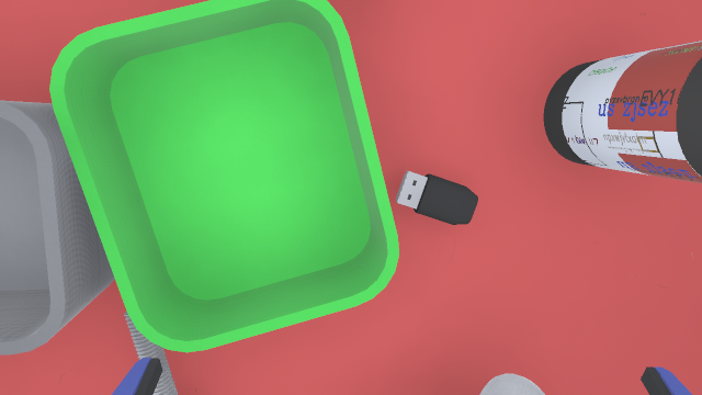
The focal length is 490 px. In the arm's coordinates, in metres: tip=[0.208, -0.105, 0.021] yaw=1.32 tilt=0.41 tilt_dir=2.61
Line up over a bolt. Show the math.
Bolt: at (153, 351)
Spot straight below the gripper: (351, 251)
Offset right in the image ≈ -0.080 m
Offset up in the image ≈ -0.036 m
Image right, in the arm's axes = (cos(yaw), sin(yaw)) = (cos(1.32), sin(1.32)) = (0.248, 0.969)
Image up, in the arm's axes = (-sin(yaw), cos(yaw)) = (-0.969, 0.248)
Move = offset right × image right + offset up × image up = -0.080 × (0.248, 0.969) + (-0.036) × (-0.969, 0.248) = (0.015, -0.086) m
New position = tip + move = (0.208, -0.105) + (0.015, -0.086) = (0.223, -0.191) m
Distance to move = √(0.015² + (-0.086)²) = 0.087 m
Lined up already (within 0.02 m)? 0.087 ≥ 0.02, so no
